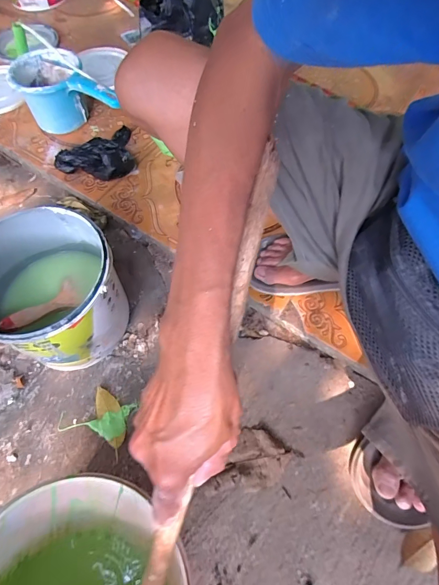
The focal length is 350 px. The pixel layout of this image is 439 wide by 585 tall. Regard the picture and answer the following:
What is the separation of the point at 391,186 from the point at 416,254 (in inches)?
3.75

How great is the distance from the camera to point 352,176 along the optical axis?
1.116 ft

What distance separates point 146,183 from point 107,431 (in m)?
0.44

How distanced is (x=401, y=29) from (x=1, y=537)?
481mm

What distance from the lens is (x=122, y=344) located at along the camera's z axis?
56.3 centimetres

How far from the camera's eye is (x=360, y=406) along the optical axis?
0.54m

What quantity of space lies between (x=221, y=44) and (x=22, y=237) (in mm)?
371

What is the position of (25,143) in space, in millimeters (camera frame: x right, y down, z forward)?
(-431, -331, 709)

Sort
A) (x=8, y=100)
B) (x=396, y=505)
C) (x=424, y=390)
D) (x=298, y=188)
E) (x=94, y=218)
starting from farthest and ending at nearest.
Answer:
(x=8, y=100), (x=94, y=218), (x=396, y=505), (x=298, y=188), (x=424, y=390)

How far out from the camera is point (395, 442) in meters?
0.38

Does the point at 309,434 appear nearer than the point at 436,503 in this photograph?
No

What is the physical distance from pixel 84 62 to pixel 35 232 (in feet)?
2.07

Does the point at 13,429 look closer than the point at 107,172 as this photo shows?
Yes

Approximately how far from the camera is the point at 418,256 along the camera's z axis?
11.49 inches

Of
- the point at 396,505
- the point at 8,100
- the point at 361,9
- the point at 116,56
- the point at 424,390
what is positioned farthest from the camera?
the point at 116,56

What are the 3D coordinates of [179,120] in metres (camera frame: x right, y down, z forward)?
(-0.039, -0.168, 0.319)

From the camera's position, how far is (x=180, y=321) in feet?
0.74

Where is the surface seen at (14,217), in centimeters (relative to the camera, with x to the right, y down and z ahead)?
(-27.0, -9.9, 43.0)

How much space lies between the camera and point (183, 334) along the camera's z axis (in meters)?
0.22

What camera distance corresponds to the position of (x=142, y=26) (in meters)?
0.65

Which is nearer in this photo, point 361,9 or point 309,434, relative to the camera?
point 361,9

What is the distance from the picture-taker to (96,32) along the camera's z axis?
36.65 inches
